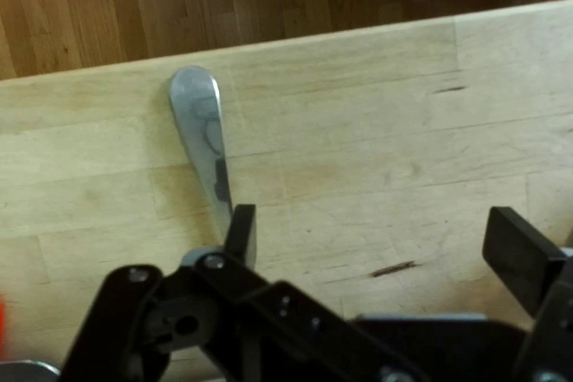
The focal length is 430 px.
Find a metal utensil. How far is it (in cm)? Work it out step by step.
Location: (193, 89)
Opposite edges: (190, 66), (210, 206)
Size in the image = sqrt((210 - 190)**2 + (206 - 66)**2) = 141 px
Actual size ~ 5.9 cm
Distance from the camera = focal length * actual size / size in the image = 430 * 5.9 / 141 = 18.0 cm
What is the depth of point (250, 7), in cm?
103.4
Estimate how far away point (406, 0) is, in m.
1.023
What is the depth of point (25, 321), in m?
0.201
